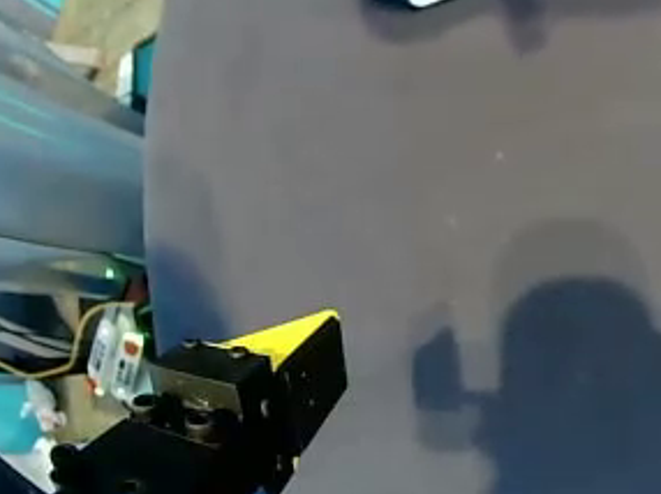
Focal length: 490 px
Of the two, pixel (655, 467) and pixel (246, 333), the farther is pixel (246, 333).
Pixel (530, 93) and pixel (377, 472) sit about 20.7 centimetres from each other.
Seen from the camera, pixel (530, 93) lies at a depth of 20.7 centimetres.
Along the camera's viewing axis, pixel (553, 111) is 20.1 centimetres out.
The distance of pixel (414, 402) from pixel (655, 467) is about 11.8 centimetres.
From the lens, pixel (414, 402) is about 22.8 centimetres away.
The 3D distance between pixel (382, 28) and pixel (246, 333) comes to 18.6 centimetres.
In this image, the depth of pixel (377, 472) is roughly 23.6 centimetres.
